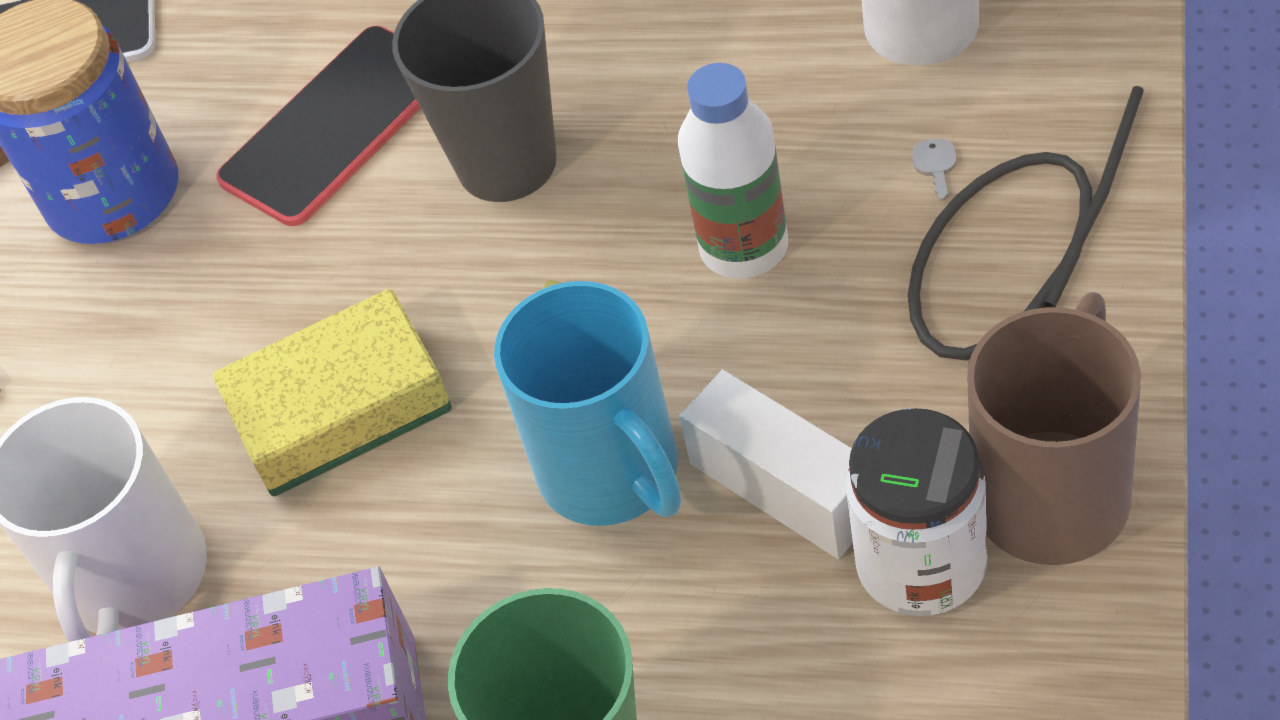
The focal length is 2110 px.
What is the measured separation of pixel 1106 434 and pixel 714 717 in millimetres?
230

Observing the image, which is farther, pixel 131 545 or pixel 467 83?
pixel 467 83

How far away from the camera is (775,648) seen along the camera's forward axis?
3.364ft

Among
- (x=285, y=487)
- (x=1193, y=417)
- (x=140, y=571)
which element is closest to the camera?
(x=140, y=571)

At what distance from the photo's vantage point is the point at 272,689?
97.0 cm

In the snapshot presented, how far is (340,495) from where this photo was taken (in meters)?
1.115

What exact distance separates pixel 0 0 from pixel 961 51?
0.628 metres

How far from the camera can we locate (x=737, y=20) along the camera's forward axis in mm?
1274

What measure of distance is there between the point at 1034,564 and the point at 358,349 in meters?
0.371

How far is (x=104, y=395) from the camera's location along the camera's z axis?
117.8 centimetres

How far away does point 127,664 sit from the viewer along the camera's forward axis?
989 mm

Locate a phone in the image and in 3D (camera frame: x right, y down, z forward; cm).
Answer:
(323, 132), at (-18.9, -13.6, 125.9)

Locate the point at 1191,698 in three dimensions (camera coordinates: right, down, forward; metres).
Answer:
(0.443, 0.272, 1.693)

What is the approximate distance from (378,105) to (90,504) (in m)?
0.305

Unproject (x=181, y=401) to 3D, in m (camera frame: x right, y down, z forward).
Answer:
(-0.254, 0.023, 1.167)

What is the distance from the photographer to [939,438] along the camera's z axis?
3.175 feet

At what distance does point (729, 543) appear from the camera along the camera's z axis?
106.3 cm

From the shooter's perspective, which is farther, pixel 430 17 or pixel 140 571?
pixel 430 17
